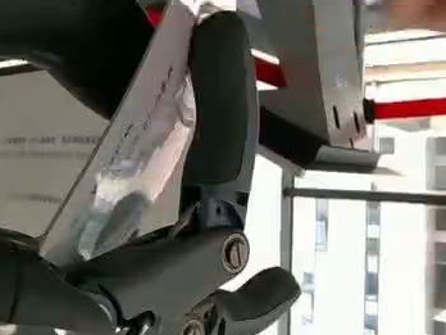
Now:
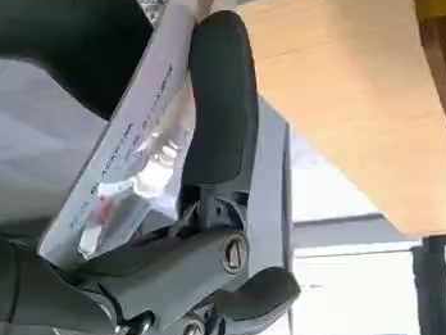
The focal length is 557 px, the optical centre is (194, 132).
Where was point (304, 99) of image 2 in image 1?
out of view
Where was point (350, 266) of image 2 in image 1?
[422, 52]
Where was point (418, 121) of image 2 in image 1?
out of view
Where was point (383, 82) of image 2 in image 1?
out of view
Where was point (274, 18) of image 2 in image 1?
out of view
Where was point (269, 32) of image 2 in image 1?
out of view
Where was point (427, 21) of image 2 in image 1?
out of view
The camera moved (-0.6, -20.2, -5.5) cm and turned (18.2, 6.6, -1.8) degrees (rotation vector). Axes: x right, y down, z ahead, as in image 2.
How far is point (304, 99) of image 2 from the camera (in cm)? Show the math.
Match in image 1: out of view, so can't triangulate
Estimated depth: about 30.1 cm
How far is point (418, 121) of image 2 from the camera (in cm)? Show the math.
Match in image 1: out of view, so can't triangulate
Estimated depth: about 31.9 cm
